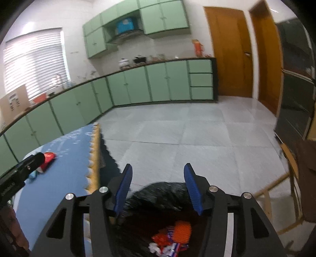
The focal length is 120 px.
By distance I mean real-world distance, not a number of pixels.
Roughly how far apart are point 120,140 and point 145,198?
107.8 cm

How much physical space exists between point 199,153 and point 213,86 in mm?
1371

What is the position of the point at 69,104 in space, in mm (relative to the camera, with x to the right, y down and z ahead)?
(-1432, -485, 1526)

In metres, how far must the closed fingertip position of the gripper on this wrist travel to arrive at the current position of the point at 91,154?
0.278

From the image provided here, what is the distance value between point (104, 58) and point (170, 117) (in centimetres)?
255.4

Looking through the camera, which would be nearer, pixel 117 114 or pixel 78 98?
pixel 78 98

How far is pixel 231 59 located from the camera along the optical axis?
5.852ft

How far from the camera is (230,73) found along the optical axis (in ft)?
6.419

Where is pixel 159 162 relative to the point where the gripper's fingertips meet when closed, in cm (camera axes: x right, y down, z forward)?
(1.1, 19.3, 83.9)

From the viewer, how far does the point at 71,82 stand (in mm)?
1930

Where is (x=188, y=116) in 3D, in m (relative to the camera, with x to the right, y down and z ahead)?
(0.415, -0.242, 1.597)

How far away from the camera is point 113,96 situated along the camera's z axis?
98.25 inches

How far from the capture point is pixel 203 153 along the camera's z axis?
3.175 ft

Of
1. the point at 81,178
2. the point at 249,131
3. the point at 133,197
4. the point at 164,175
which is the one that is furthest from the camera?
the point at 249,131

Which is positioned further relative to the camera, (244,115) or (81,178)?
(244,115)

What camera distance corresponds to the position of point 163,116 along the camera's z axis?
1720 millimetres

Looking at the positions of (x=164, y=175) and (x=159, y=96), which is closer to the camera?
(x=164, y=175)

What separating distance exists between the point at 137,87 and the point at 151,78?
33.6 cm

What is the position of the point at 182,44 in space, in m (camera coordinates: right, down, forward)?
(0.495, -1.845, 1.926)

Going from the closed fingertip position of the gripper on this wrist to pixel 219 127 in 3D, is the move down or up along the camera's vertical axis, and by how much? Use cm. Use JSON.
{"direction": "up", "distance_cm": 11.4}

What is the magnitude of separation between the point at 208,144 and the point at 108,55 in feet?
10.172

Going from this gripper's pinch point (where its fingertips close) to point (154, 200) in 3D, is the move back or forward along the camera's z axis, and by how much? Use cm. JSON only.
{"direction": "forward", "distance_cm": 24.6}

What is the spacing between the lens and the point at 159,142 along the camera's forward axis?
3.967 ft

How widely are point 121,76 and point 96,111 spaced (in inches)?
34.12

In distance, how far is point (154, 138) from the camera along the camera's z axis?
128.7cm

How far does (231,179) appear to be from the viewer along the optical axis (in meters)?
0.687

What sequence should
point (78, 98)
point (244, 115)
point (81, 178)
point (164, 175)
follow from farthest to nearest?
point (78, 98), point (244, 115), point (164, 175), point (81, 178)
